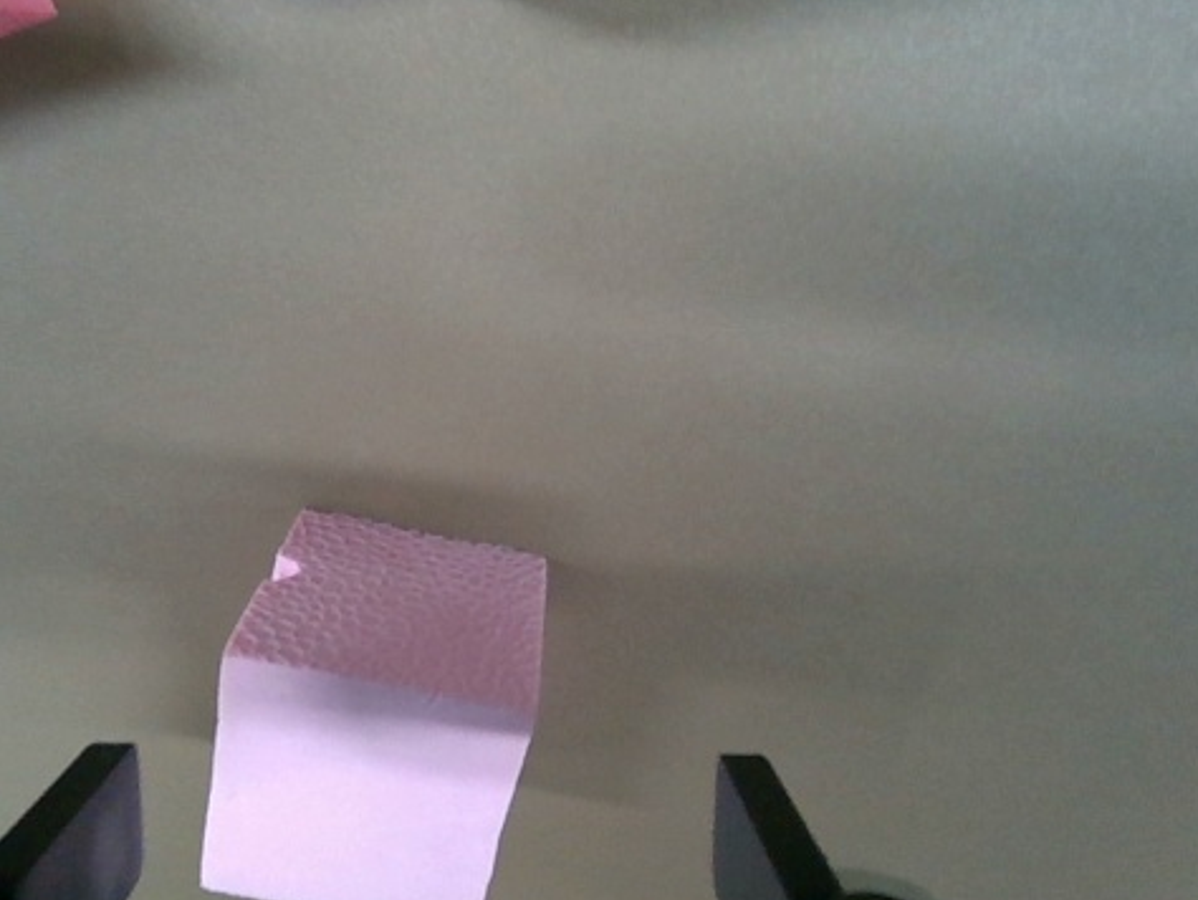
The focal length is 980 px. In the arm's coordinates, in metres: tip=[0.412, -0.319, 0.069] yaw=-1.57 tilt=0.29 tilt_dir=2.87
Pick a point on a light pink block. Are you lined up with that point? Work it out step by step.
Light pink block: pixel (377, 676)
Where the gripper would land: (443, 731)
Error right in the image ≈ -0.012 m
Error up in the image ≈ 0.010 m
Image right, in the arm's axes = (cos(yaw), sin(yaw)) = (cos(-1.57), sin(-1.57)) = (0.001, -1.000)
Image up, in the arm's axes = (-sin(yaw), cos(yaw)) = (1.000, 0.001)
Move = error right * image right + error up * image up = -0.012 * (0.001, -1.000) + 0.010 * (1.000, 0.001) = (0.010, 0.012) m
Goal = tip + move = (0.412, -0.319) + (0.010, 0.012) = (0.422, -0.307) m
Length of the move = sqrt(0.010^2 + 0.012^2) = 0.016 m
Lined up (within 0.02 m)? 0.016 < 0.02, so yes
